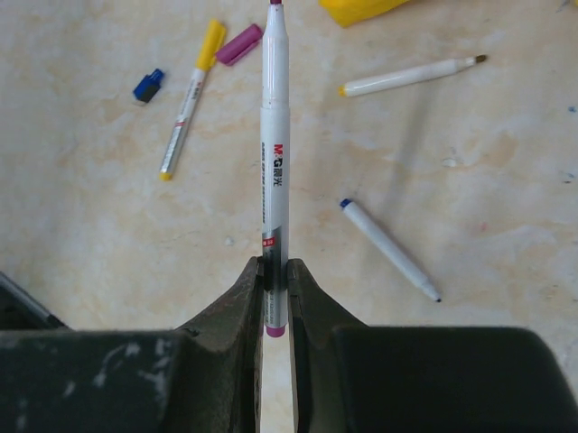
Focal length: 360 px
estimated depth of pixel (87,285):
37.3 centimeters
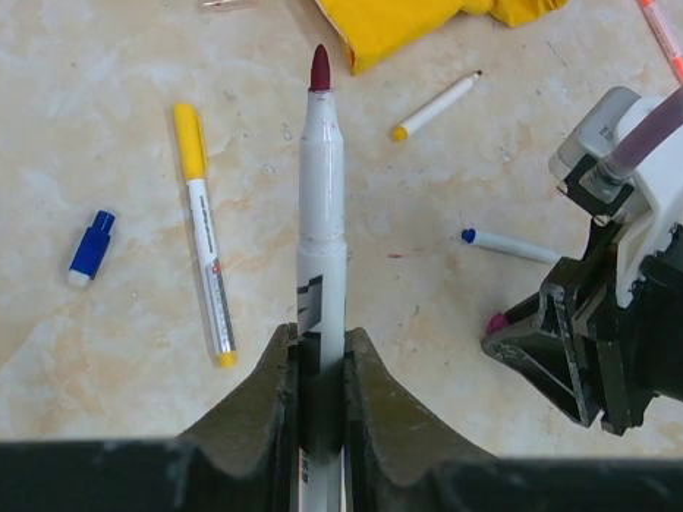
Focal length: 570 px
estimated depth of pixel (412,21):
34.4 centimeters
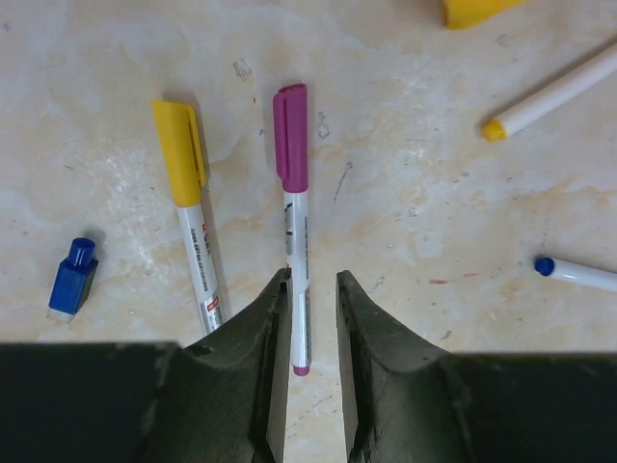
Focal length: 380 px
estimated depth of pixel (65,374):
3.4 centimeters
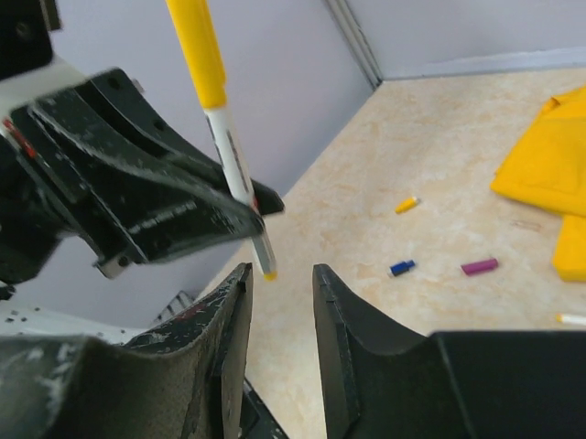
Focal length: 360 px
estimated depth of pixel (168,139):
18.7 centimeters
